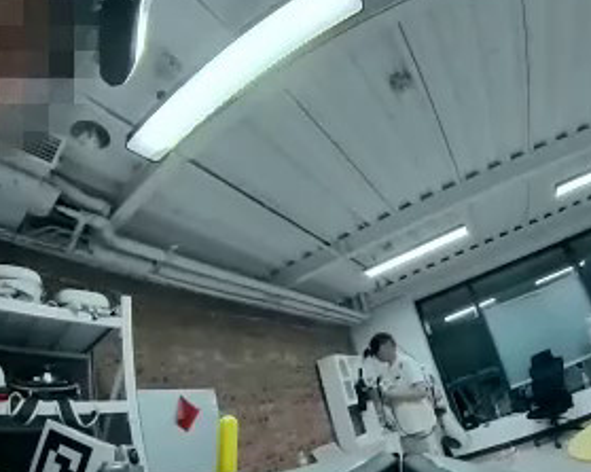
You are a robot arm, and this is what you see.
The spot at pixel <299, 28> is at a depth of 4.2 ft.
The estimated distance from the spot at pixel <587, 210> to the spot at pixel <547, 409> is 9.9 ft.
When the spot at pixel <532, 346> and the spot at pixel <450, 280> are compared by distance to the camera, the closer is the spot at pixel <532, 346>.
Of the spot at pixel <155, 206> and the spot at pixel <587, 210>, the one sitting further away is the spot at pixel <587, 210>.
